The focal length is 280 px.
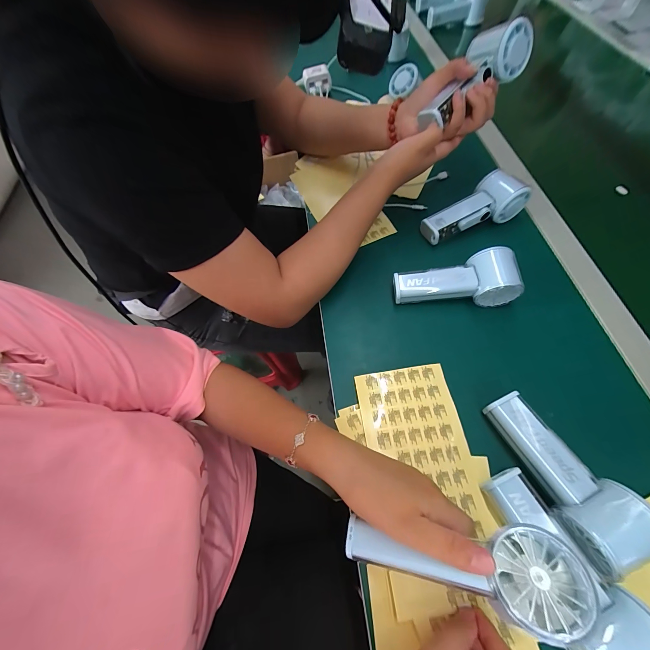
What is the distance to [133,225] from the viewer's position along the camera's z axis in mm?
311

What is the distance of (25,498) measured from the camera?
6.61 inches

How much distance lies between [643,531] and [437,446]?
160mm

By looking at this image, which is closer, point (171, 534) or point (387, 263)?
point (171, 534)

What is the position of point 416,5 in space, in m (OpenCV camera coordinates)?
(0.255, -0.886, 0.778)

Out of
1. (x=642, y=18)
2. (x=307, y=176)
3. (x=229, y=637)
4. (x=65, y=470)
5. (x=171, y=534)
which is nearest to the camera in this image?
(x=65, y=470)

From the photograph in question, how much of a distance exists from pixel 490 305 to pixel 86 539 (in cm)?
45.3

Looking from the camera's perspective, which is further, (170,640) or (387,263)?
(387,263)

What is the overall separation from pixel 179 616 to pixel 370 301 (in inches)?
14.11

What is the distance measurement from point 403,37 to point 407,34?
0.041 feet

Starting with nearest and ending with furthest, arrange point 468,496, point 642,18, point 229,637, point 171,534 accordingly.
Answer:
1. point 171,534
2. point 468,496
3. point 229,637
4. point 642,18

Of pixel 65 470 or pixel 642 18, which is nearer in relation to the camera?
pixel 65 470

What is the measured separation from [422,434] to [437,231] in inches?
11.17

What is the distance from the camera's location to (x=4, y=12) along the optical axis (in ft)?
0.743

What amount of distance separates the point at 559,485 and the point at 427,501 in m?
0.147

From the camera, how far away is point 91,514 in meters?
0.189

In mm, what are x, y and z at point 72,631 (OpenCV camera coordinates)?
(-150, 183, 167)

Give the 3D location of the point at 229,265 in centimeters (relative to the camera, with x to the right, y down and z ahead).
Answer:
(-10.8, -6.8, 31.7)

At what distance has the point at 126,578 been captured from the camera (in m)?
0.194

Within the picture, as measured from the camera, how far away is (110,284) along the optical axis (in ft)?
1.623

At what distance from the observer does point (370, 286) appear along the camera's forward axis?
40.4 centimetres

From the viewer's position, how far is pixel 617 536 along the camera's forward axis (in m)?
0.226

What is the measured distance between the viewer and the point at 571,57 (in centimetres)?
88.0
